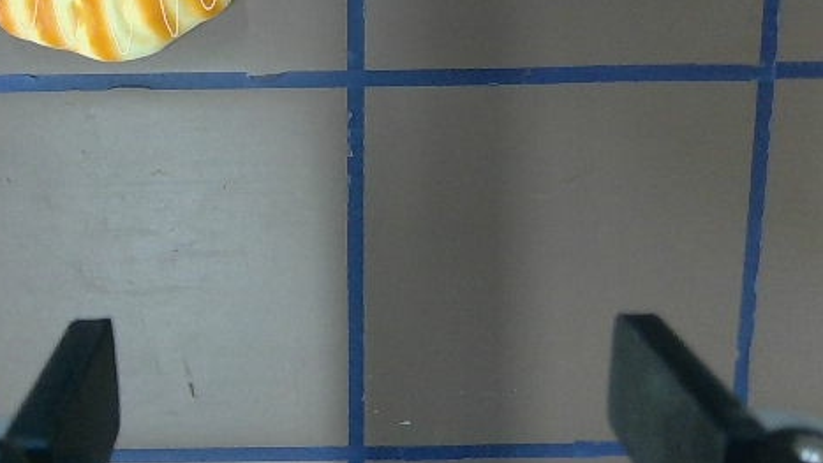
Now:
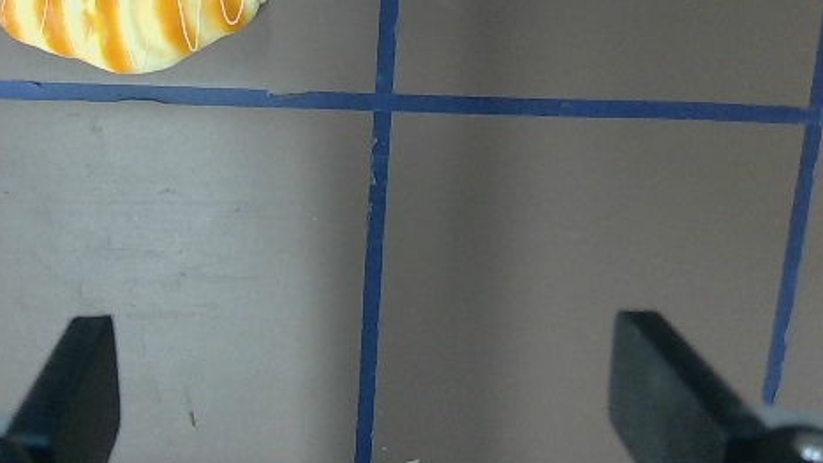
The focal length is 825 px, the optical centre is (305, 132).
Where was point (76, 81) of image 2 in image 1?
[69, 72]
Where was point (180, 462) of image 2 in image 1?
[182, 432]
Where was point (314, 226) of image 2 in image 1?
[297, 199]
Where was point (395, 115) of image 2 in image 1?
[368, 90]
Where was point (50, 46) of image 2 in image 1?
[42, 39]
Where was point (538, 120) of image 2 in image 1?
[502, 89]
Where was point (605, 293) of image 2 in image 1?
[578, 253]
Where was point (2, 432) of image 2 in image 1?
on the gripper
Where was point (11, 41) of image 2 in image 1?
[7, 36]
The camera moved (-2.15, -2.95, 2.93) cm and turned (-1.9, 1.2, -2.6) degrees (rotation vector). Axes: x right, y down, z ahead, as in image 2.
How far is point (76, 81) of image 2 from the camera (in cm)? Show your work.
Same point in image 1: (69, 72)
Lens distortion: small
With the camera's turn undone = (69, 72) rotated by (1.9, -1.2, 2.6) degrees = (53, 33)
Disparity in y = 33 - 81 = -48 px
Pixels from centre = 33 - 132 = -99 px
Depth = (focal length * move down - pixels from centre * move ahead) / disparity = (825 * (-2.95) - (-99) * 2.93) / (-48) = (-2433.75 - (-290.07)) / (-48) = -2143.68 / (-48) = 44.7 cm
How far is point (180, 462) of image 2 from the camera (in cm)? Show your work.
Same point in image 1: (182, 432)
Lens distortion: small
With the camera's turn undone = (182, 432) rotated by (1.9, -1.2, 2.6) degrees = (153, 396)
Disparity in y = 396 - 462 = -66 px
Pixels from centre = 396 - 132 = 264 px
Depth = (focal length * move down - pixels from centre * move ahead) / disparity = (825 * (-2.95) - 264 * 2.93) / (-66) = (-2433.75 - 773.52) / (-66) = -3207.27 / (-66) = 48.6 cm
